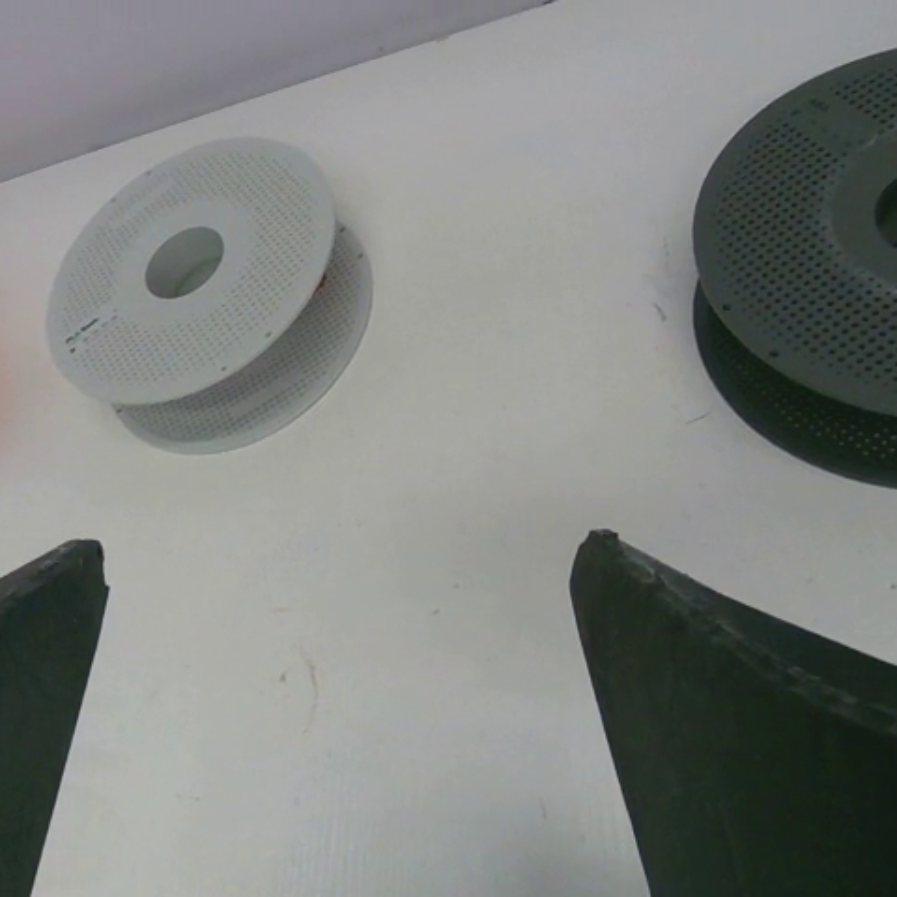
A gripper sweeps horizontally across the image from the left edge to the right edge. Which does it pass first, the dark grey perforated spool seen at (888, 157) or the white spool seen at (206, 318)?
the white spool

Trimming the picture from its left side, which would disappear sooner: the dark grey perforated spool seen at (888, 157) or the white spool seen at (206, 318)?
the white spool

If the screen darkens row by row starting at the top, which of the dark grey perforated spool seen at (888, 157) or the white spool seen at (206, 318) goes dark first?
the dark grey perforated spool

